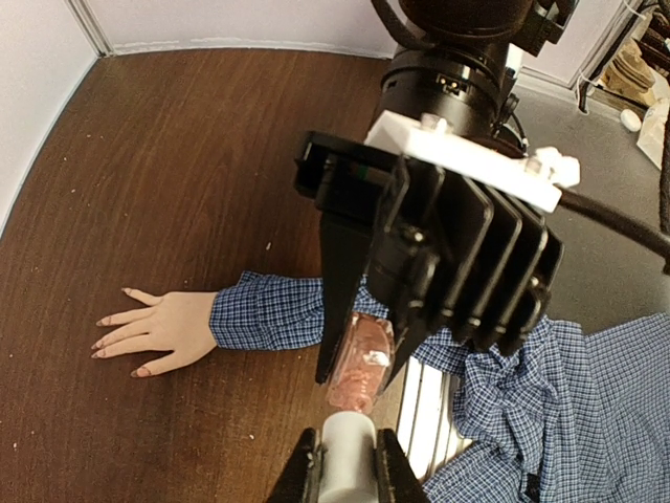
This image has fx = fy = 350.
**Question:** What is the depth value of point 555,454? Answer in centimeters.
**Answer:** 29.7 cm

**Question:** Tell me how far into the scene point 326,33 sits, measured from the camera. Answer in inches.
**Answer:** 21.6 in

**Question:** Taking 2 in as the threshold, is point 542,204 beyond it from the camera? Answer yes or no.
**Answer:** Yes

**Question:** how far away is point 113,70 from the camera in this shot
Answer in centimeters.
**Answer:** 53.8 cm

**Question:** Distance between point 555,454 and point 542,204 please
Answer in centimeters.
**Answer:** 37.0 cm

